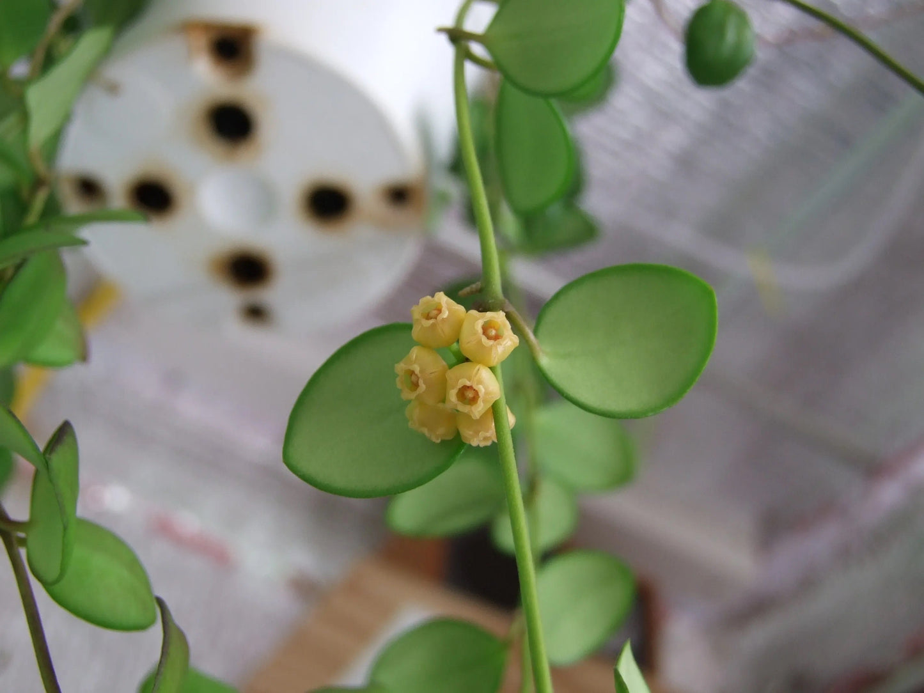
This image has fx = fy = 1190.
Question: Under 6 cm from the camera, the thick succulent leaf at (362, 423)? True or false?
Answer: False.

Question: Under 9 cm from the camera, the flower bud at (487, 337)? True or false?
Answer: False.

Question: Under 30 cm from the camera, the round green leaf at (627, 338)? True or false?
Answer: True.

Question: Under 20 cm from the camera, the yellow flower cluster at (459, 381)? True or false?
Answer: True.

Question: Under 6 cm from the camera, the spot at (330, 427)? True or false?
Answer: False.

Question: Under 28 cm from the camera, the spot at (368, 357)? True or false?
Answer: True.

